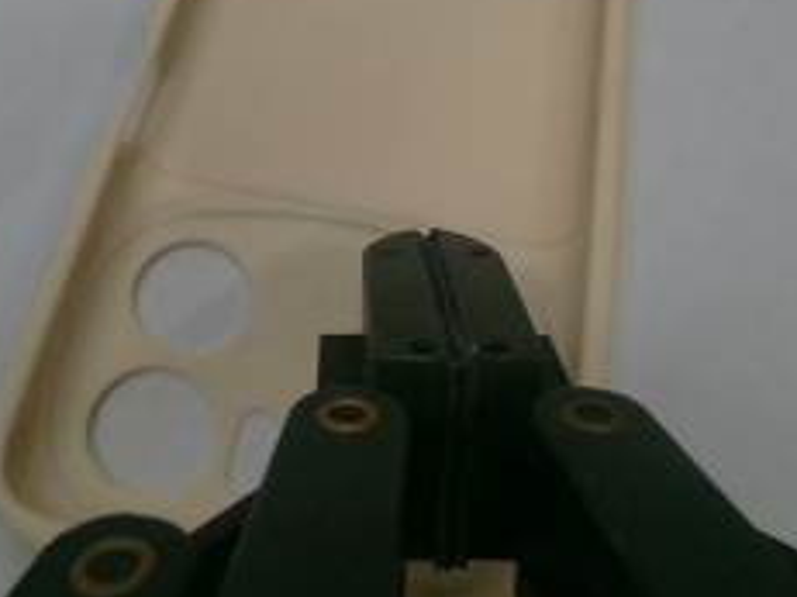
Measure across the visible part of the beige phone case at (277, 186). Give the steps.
Physical size ≈ 8.8 cm
Edge pixels: (85, 176), (615, 204)
Size in the image = √((615 - 85)² + (204 - 176)²) = 531 px
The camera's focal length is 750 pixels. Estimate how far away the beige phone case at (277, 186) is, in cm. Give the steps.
Distance = focal length × physical size / size in the image = 750 × 8.8 / 531 = 12.4 cm
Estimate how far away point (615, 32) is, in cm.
13.7
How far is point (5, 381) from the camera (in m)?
0.110
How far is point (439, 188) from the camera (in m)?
0.124
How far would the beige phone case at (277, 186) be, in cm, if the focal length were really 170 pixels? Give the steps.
Distance = focal length × physical size / size in the image = 170 × 8.8 / 531 = 2.8 cm
